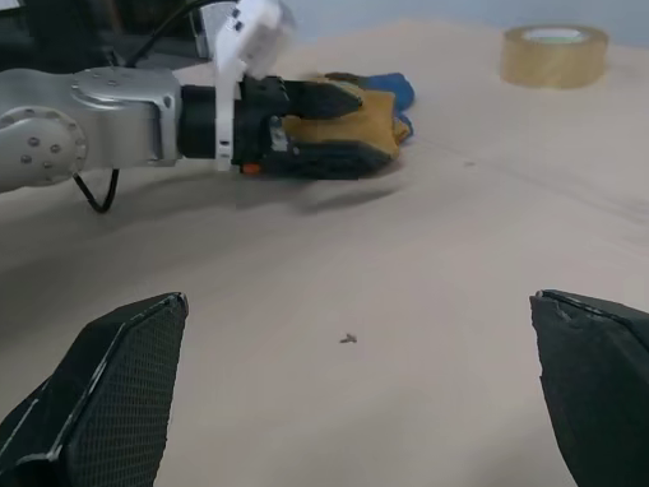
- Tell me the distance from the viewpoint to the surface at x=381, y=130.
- 0.398 m.
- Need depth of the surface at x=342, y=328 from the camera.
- 0.253 m.
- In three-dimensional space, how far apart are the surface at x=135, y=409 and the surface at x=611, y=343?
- 0.071 m.
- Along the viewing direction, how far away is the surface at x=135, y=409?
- 0.073 m.
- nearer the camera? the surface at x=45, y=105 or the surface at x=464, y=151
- The surface at x=45, y=105.
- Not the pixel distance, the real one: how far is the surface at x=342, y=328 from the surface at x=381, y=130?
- 0.199 m.
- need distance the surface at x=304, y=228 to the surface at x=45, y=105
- 0.172 m.
